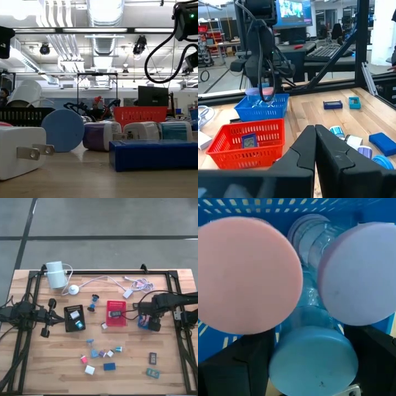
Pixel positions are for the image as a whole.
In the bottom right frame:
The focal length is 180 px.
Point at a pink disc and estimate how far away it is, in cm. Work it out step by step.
Position in the image: (240, 275)
Endpoints: (239, 216), (239, 334)
Size in the image = 334 - 216 = 118 px
Physical size ≈ 4.2 cm
Distance from the camera = focal length * physical size / size in the image = 180 * 4.2 / 118 = 6.4 cm
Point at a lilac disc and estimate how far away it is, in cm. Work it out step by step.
Position in the image: (369, 272)
Endpoints: (369, 222), (369, 324)
Size in the image = 324 - 222 = 102 px
Physical size ≈ 4.1 cm
Distance from the camera = focal length * physical size / size in the image = 180 * 4.1 / 102 = 7.2 cm
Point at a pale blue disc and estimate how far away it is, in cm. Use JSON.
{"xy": [313, 359], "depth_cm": 7.7}
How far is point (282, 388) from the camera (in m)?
0.083
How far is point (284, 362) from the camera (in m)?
0.076
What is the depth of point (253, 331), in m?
0.070
